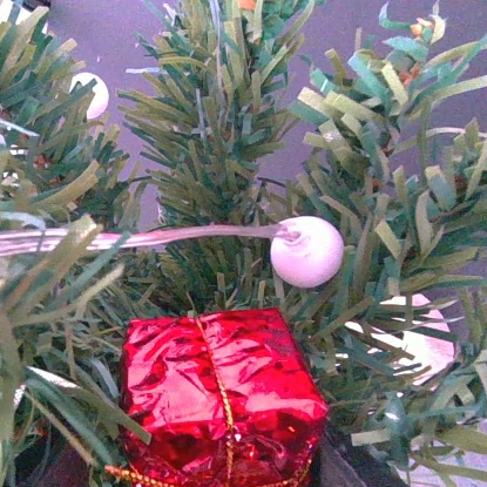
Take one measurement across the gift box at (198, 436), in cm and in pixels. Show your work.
Actual size ≈ 3.5 cm
Opposite edges: (123, 438), (321, 435)
Apparent size = √((321 − 123)² + (438 − 435)²) = 198 px
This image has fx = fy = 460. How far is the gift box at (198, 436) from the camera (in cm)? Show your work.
Distance from the camera = focal length × actual size / apparent size = 460 × 3.5 / 198 = 8.1 cm
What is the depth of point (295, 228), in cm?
9.2
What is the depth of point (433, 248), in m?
0.08
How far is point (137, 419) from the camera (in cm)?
7.9
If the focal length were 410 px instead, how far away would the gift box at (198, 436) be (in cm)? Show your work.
Distance from the camera = focal length × actual size / apparent size = 410 × 3.5 / 198 = 7.2 cm
